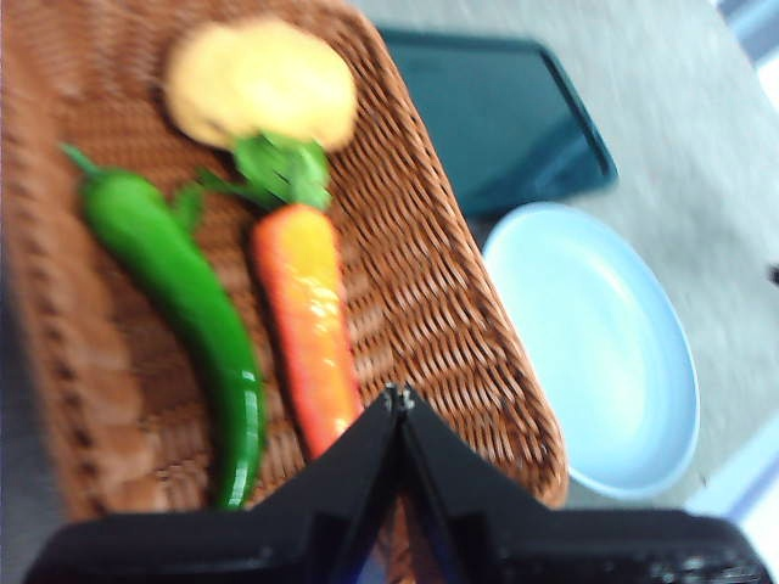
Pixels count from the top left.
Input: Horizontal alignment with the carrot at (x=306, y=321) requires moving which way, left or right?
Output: Left.
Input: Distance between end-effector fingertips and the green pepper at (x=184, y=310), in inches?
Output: 5.1 inches.
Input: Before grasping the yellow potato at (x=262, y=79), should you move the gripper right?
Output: No.
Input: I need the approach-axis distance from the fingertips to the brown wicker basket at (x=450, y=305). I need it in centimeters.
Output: 14.9 centimeters.
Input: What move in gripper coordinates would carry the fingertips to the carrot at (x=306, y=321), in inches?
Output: 1.6 inches left; 1.1 inches down; 4.4 inches forward.
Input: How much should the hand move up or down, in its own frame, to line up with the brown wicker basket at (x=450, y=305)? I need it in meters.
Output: 0.034 meters down.
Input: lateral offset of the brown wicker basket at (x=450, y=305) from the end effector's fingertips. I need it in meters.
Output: 0.027 meters right.
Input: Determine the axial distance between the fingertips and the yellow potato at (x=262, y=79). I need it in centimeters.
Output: 15.3 centimeters.
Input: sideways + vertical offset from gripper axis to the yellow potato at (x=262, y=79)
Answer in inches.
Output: 2.4 inches left; 2.9 inches up.
